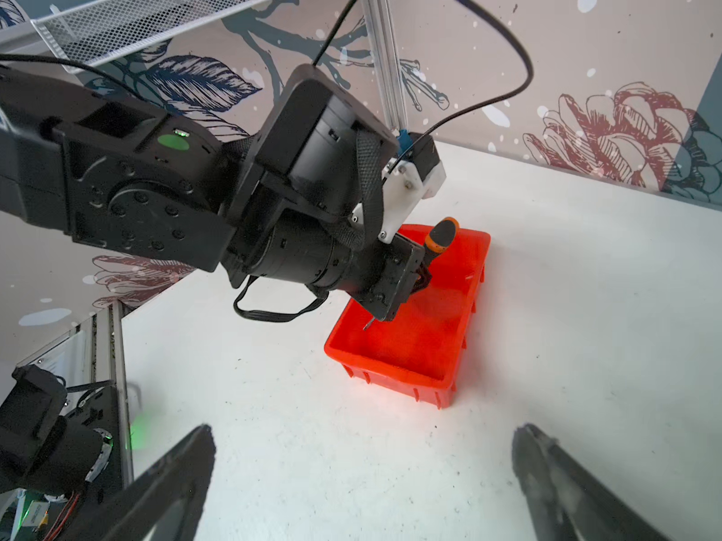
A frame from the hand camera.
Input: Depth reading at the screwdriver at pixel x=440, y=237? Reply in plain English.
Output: Along the camera's viewing axis, the screwdriver at pixel x=440, y=237 is 32.7cm out.
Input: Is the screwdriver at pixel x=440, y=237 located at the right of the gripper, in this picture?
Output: Yes
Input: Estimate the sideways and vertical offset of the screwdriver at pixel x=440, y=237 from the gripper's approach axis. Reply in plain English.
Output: To center the screwdriver at pixel x=440, y=237 on the tool axis, the gripper moves 8.4cm right and 3.4cm down.
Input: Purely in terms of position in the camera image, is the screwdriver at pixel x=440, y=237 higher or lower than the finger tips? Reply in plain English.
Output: The screwdriver at pixel x=440, y=237 is higher in the camera image.
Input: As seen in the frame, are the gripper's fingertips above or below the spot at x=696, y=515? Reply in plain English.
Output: The gripper's fingertips appear above the spot at x=696, y=515 in the frame.
